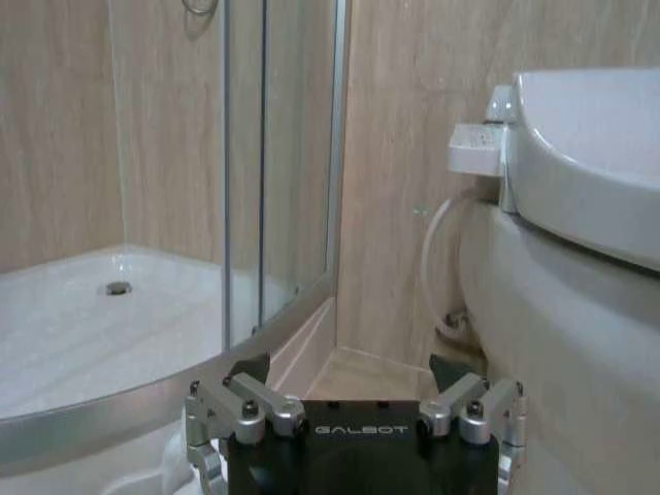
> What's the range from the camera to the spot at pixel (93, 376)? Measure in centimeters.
68.0 centimeters.
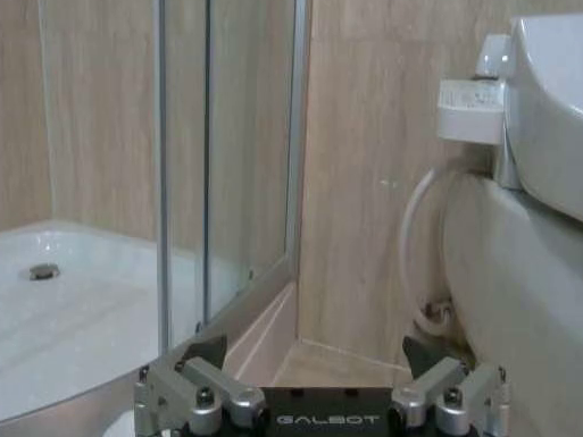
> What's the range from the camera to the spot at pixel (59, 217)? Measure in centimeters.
121.5 centimeters.
